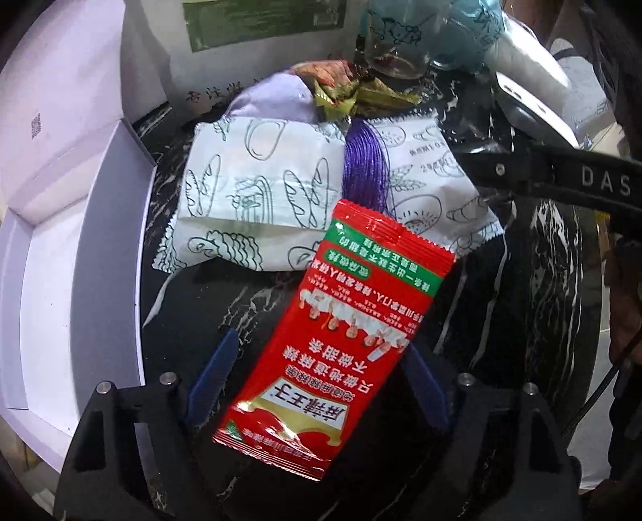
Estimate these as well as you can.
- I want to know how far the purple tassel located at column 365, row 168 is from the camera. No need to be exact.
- 0.13 m.
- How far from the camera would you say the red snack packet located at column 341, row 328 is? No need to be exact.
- 0.09 m.
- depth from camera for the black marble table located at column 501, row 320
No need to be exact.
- 0.12 m.
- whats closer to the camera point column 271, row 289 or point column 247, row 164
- Point column 247, row 164.
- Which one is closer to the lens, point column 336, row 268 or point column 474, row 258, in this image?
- Point column 336, row 268.
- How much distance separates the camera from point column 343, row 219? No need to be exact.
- 0.10 m.
